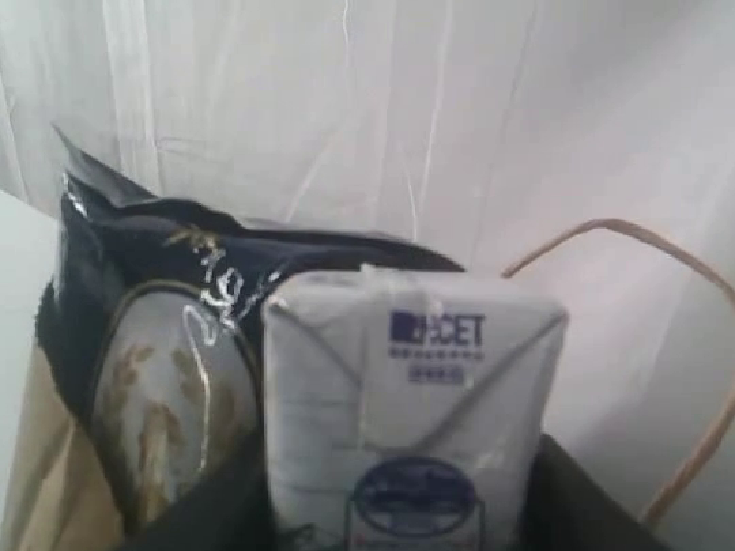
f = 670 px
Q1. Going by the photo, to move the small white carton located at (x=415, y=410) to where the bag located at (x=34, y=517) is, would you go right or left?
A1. left

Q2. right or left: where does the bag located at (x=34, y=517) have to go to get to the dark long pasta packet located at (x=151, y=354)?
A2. right

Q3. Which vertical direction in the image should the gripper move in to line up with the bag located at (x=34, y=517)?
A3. down

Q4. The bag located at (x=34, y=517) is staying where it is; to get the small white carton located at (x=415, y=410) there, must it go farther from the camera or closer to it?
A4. farther

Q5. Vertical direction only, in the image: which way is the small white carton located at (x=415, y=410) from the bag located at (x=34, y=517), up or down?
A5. up

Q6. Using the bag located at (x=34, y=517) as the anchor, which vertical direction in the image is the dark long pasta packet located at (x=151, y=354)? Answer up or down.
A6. up

